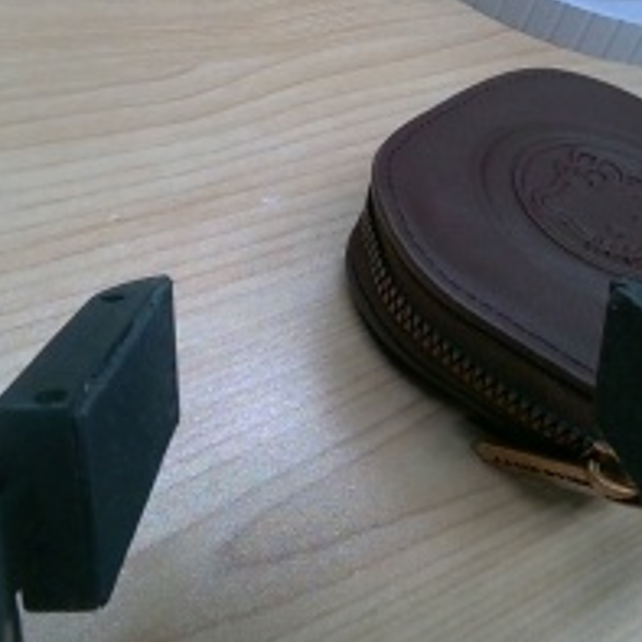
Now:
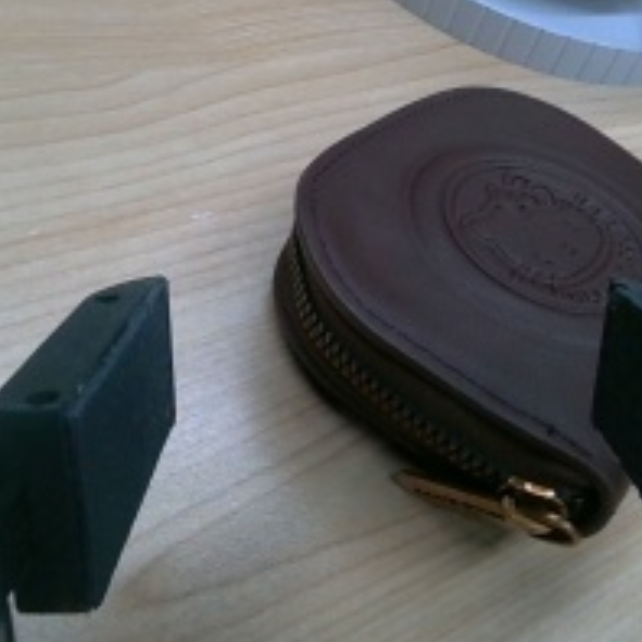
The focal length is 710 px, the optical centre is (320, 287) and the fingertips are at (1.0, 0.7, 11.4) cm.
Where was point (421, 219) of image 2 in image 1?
[494, 194]
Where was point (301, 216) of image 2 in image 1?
[378, 193]
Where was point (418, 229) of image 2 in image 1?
[492, 204]
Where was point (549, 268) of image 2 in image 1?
[622, 241]
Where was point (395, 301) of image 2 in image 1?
[476, 273]
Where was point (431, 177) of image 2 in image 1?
[500, 155]
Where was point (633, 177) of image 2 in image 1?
out of view
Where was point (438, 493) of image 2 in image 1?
[518, 461]
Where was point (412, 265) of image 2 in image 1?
[488, 239]
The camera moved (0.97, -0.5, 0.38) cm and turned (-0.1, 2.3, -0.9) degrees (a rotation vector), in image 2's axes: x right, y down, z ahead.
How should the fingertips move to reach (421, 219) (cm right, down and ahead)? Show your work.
In image 1: (494, 194)
Lens distortion: small
With the camera's turn undone = (494, 194) rotated by (0.1, -2.3, 0.9) degrees = (466, 196)
Shift in x = 466 - 421 = 45 px
Pixels from centre = 466 - 320 = 146 px
Depth = (focal length × move right - pixels from centre × move ahead) / shift = (710 × 0.97 - 146 × 0.38) / 45 = (688.7 - 55.48) / 45 = 633.22 / 45 = 14.1 cm
Right of the camera = (x - centre x) × depth / focal length = (421 - 320) × 14.1 / 710 = 2.0 cm
Down from the camera = (y - centre y) × depth / focal length = (219 - 287) × 14.1 / 710 = -1.4 cm
Offset = (right, down, depth) - fingertips = (2.0, -1.4, 14.1) - (1.0, 0.7, 11.4) = (1.0, -2.1, 2.7) cm
Would the fingertips close on that exact spot? no
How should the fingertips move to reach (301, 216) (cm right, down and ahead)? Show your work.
In image 1: (378, 193)
Lens distortion: small
With the camera's turn undone = (378, 193) rotated by (0.1, -2.3, 0.9) degrees = (351, 193)
Shift in x = 351 - 301 = 50 px
Pixels from centre = 351 - 320 = 31 px
Depth = (focal length × move right - pixels from centre × move ahead) / shift = (710 × 0.97 - 31 × 0.38) / 50 = (688.7 - 11.78) / 50 = 676.92 / 50 = 13.5 cm
Right of the camera = (x - centre x) × depth / focal length = (301 - 320) × 13.5 / 710 = -0.4 cm
Down from the camera = (y - centre y) × depth / focal length = (216 - 287) × 13.5 / 710 = -1.4 cm
Offset = (right, down, depth) - fingertips = (-0.4, -1.4, 13.5) - (1.0, 0.7, 11.4) = (-1.4, -2.1, 2.1) cm
Would the fingertips close on that exact spot? no
